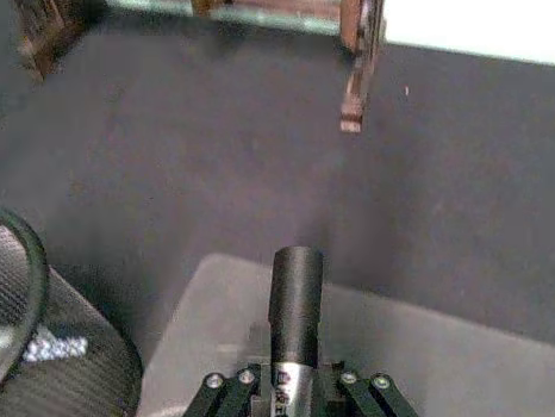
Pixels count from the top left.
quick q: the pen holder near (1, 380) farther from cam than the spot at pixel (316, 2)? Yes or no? No
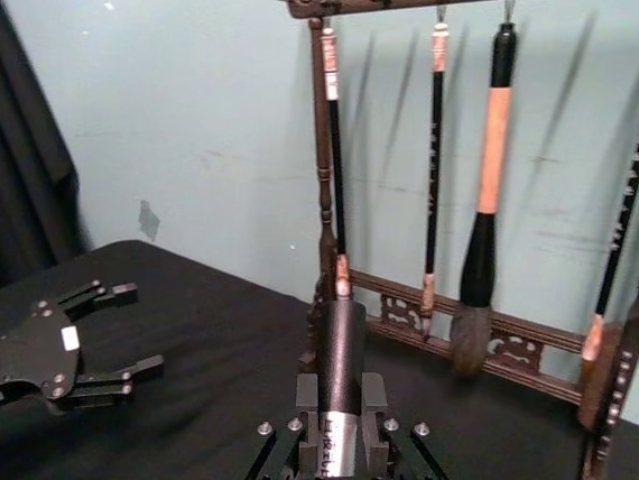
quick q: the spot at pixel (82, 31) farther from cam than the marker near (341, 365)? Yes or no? Yes
